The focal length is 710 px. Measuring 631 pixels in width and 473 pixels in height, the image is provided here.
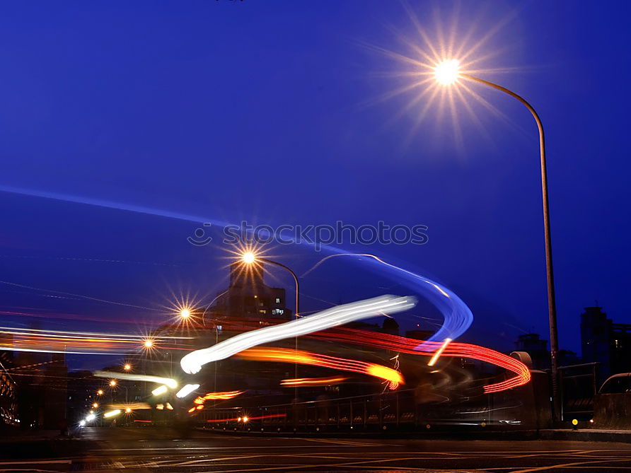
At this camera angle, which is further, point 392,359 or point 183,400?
point 183,400

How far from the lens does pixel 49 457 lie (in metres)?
13.8

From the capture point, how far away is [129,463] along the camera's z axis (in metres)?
11.2

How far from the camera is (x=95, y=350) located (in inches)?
1484

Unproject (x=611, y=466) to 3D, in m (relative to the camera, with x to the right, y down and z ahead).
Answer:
(3.55, 2.77, 8.55)

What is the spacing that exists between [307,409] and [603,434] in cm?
2391

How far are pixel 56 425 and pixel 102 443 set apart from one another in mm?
47288

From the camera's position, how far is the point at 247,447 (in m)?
14.3

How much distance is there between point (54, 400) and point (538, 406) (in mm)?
72058

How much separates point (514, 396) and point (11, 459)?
469 inches

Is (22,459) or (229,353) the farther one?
(229,353)

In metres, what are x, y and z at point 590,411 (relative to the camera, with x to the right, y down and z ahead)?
(6.29, 4.00, 16.34)

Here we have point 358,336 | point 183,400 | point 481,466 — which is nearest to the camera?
point 481,466

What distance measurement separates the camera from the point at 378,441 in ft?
56.4

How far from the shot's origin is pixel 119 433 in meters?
37.7

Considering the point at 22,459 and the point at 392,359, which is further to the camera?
the point at 392,359

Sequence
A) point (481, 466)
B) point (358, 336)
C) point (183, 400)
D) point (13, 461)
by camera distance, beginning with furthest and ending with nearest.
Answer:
1. point (183, 400)
2. point (358, 336)
3. point (13, 461)
4. point (481, 466)

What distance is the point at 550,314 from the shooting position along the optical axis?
58.1ft

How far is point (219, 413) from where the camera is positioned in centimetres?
5876

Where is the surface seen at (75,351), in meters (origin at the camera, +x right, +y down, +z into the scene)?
(-11.69, 5.58, 34.44)

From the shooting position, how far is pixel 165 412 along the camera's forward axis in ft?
190

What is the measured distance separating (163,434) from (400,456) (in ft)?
79.1

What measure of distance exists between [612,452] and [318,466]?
15.8ft
